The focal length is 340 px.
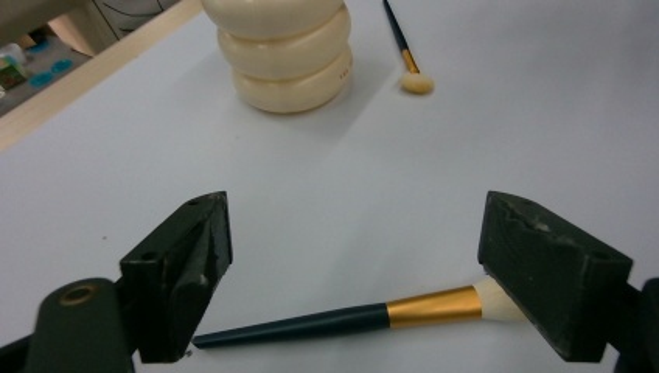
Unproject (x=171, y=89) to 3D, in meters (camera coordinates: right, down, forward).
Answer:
(-0.150, -0.092, 0.320)

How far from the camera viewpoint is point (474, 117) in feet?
0.829

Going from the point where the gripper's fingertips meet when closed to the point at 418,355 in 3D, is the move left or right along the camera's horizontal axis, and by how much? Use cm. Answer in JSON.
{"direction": "right", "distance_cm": 3.4}

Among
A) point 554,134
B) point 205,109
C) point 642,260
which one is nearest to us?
point 642,260

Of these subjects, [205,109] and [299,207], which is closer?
[299,207]

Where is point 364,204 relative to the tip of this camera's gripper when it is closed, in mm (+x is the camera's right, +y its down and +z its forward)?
(13, 5, 106)

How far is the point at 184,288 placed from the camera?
0.069 m

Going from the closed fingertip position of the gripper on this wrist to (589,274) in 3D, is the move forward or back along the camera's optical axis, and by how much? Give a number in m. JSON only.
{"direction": "back", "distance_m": 0.056}

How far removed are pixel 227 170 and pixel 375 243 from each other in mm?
123

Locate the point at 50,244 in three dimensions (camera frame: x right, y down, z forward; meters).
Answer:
(-0.190, 0.040, 0.228)

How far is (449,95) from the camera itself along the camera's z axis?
270 mm

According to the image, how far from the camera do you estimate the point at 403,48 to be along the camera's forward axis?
0.304m

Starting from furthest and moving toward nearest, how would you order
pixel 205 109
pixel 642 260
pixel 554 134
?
pixel 205 109, pixel 554 134, pixel 642 260

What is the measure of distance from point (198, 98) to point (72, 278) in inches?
6.85

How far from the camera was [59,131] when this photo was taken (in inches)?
11.92

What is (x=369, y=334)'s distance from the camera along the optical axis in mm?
172

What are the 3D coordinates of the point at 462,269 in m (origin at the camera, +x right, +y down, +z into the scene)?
(0.075, 0.047, 0.186)

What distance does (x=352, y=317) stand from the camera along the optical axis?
170 mm

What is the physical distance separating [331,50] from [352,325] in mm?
184

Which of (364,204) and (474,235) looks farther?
(364,204)

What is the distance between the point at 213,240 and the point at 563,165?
23.0 centimetres

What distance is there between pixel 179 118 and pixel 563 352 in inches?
11.87

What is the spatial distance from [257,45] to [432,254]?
176mm

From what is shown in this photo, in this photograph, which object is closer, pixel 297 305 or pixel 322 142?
pixel 297 305

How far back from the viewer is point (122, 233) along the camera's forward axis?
0.745 ft

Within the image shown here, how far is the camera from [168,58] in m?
0.356

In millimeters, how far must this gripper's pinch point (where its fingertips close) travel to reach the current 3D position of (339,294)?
91
